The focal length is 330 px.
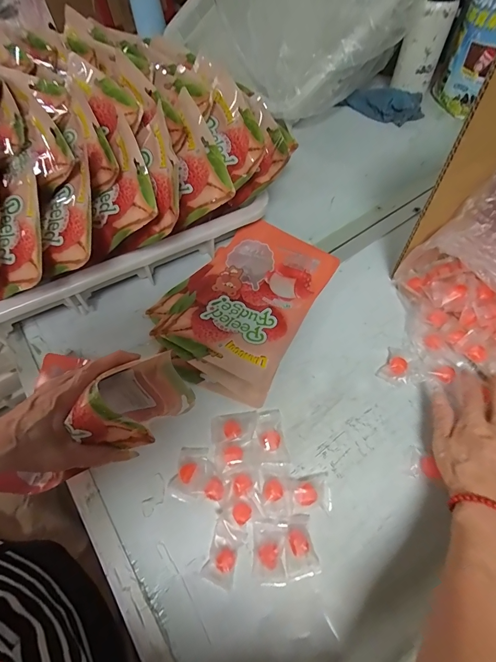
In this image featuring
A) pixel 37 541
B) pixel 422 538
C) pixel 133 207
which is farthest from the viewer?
pixel 37 541

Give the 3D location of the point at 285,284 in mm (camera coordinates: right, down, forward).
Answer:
(55, -67, 477)

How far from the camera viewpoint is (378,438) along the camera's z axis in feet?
1.25

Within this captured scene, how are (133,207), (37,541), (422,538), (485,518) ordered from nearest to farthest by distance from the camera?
1. (485,518)
2. (422,538)
3. (133,207)
4. (37,541)

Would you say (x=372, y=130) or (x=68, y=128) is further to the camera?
(x=372, y=130)

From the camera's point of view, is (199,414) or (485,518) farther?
(199,414)

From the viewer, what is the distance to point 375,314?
1.520ft

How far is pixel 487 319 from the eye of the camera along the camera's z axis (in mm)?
408

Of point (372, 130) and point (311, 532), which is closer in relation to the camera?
point (311, 532)

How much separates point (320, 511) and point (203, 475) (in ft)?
0.43

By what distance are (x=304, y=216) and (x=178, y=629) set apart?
556 millimetres

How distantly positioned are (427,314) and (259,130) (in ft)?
1.02

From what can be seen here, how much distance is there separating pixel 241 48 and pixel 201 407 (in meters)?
0.83

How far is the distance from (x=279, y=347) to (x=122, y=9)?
117.3cm

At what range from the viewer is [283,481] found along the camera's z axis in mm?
358

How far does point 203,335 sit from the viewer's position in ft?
1.41

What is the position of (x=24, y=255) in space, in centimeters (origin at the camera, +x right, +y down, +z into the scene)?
(-24.6, -8.3, 36.5)

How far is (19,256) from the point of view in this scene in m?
0.37

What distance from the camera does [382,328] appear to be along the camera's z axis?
452mm

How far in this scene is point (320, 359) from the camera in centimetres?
43.1

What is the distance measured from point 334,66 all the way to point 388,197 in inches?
10.56

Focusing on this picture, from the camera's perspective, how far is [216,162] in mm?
404

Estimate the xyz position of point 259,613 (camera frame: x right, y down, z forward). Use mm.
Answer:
(11, 265, 311)
